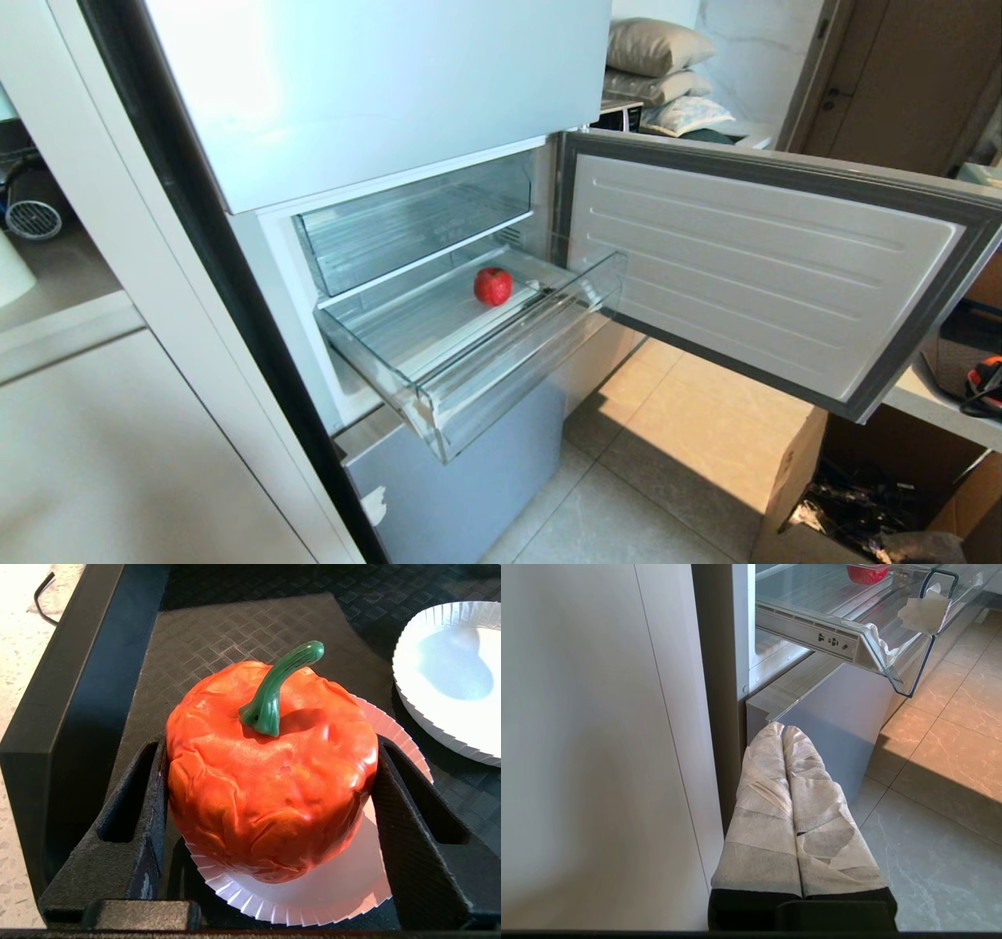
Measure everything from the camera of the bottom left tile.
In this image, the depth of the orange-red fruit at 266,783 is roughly 9.0 cm.
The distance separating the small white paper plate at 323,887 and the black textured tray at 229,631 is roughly 16.0 cm.
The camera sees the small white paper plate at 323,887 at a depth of 13.0 cm.
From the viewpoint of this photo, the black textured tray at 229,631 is 21.6 cm away.
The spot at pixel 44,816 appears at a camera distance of 14.0 cm.
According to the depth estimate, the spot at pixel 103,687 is 18.2 cm from the camera.
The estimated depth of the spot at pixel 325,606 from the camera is 22.1 cm.
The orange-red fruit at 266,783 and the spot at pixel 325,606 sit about 17.2 cm from each other.
